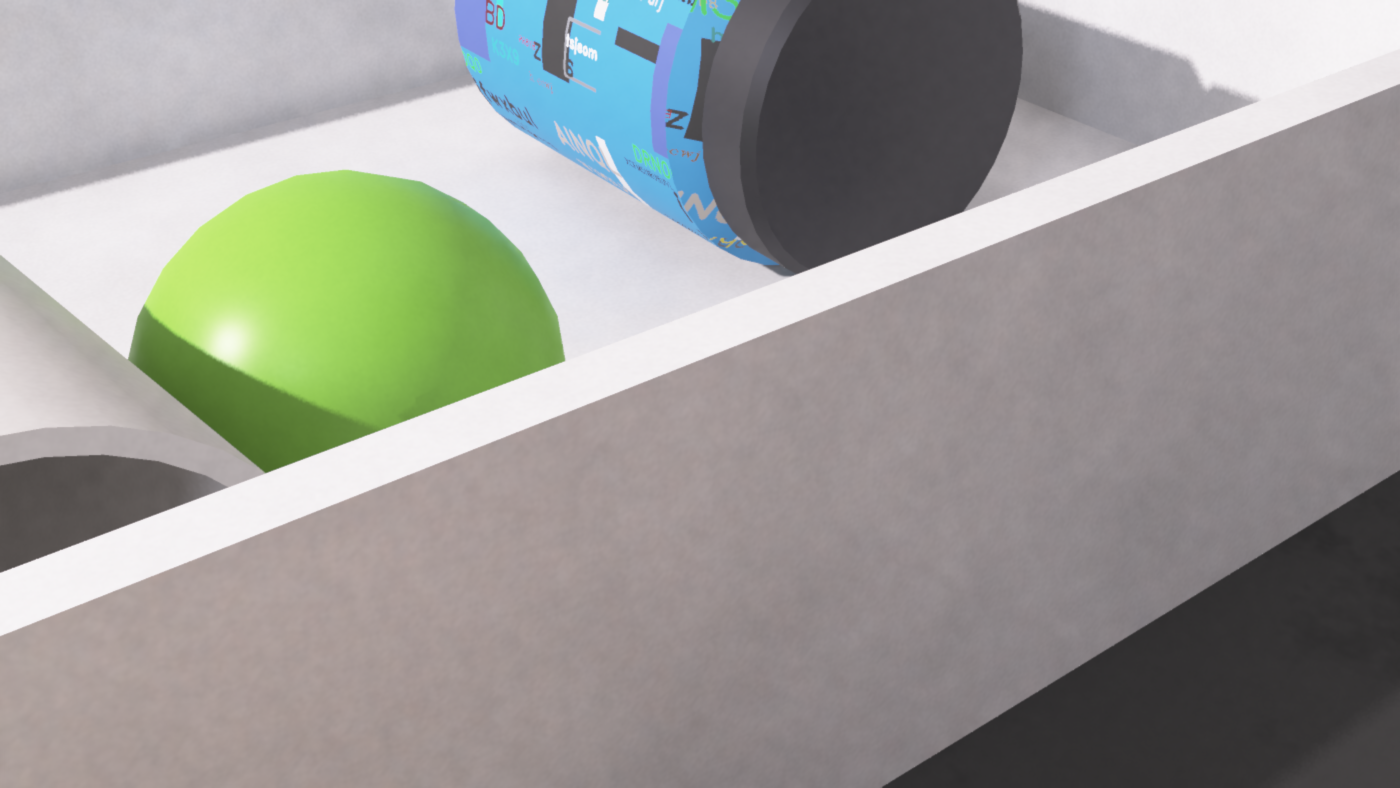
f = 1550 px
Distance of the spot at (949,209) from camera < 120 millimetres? no
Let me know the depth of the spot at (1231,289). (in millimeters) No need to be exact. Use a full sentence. The estimated depth of the spot at (1231,289) from the camera is 200 millimetres.
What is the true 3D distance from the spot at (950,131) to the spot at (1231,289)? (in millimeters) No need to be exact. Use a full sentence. The spot at (950,131) and the spot at (1231,289) are 106 millimetres apart.
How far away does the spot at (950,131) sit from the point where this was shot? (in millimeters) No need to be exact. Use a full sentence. Seen from the camera, the spot at (950,131) lies at a depth of 298 millimetres.
